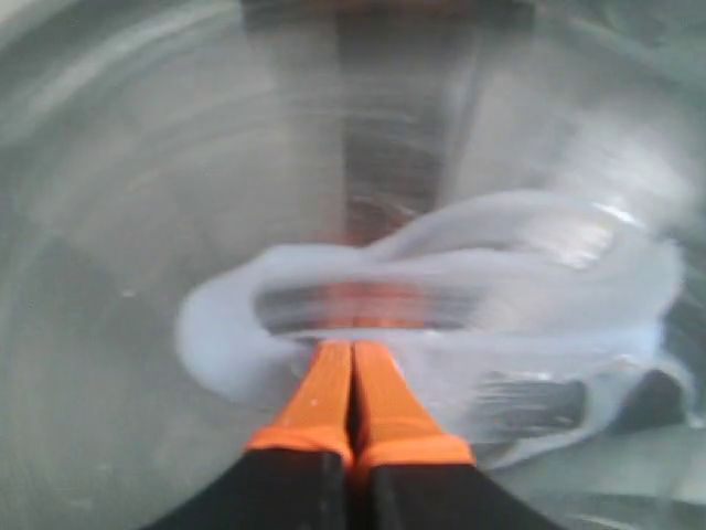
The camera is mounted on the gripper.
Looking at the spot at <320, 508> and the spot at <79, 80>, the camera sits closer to the spot at <320, 508>.
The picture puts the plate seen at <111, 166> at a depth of 114 millimeters.
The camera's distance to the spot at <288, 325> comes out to 124 millimeters.
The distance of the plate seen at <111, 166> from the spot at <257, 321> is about 46 millimeters.
